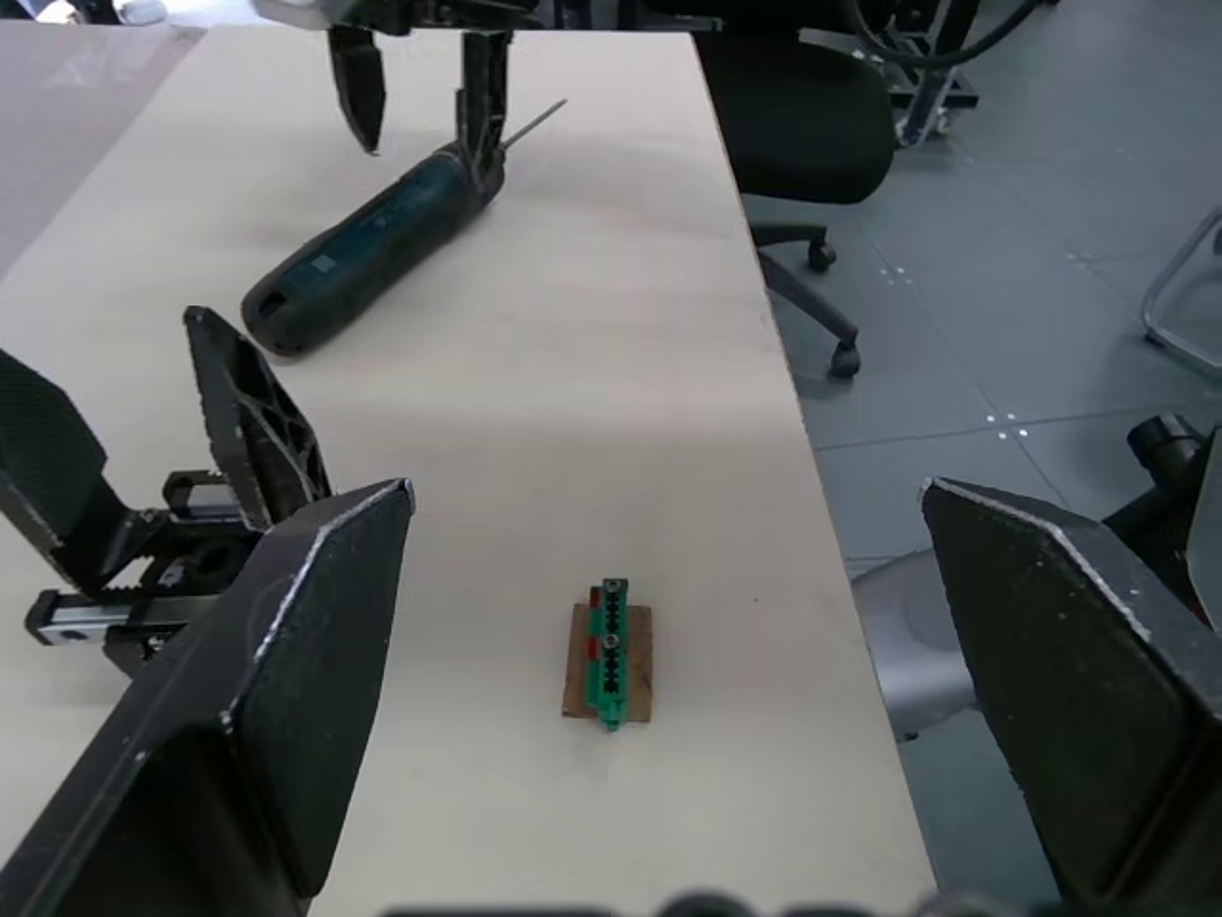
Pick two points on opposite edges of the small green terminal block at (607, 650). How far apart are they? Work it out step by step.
True size: about 4.7 cm
Edge pixels: (607, 579), (607, 730)
Apparent size = 730 - 579 = 151 px
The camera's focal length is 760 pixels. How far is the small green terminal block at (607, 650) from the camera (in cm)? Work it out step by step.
Distance = focal length * true size / apparent size = 760 * 4.7 / 151 = 23.7 cm
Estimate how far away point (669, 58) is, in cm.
57.8
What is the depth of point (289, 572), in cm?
6.9
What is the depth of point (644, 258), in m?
0.400
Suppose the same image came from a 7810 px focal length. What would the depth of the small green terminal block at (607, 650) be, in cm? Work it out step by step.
Distance = focal length * true size / apparent size = 7810 * 4.7 / 151 = 243.1 cm
